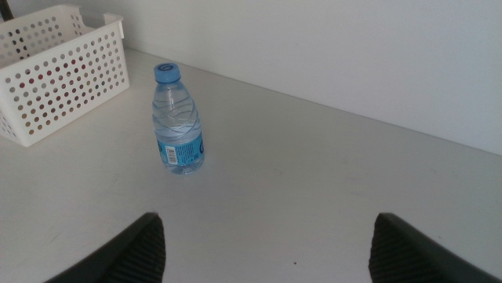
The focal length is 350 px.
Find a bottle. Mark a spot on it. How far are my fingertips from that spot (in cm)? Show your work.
Where the fingertips would meet: at (267, 239), depth ≈ 11.9 cm
Bottle: at (176, 122), depth ≈ 48.2 cm
Ahead = object depth - fingertip depth = 48.2 - 11.9 = 36.3 cm
Right of the fingertips ≈ -10.1 cm
Down from the fingertips ≈ -6.1 cm
Straight-line distance = √(ahead² + right² + down²) = √(36.3² + (-10.1)² + (-6.1)²) = 38.2 cm
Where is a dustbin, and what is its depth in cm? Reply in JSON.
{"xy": [58, 71], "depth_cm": 59.0}
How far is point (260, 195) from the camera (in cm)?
50.7
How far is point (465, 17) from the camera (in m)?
0.489
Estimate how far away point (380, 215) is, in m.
0.114
